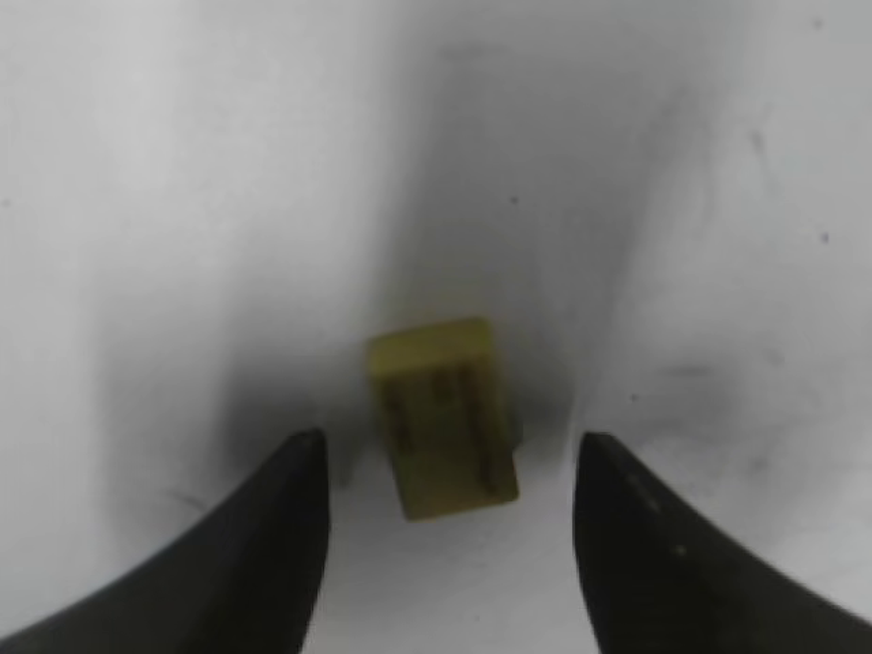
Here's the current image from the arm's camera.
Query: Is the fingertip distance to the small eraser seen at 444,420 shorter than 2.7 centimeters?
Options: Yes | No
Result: Yes
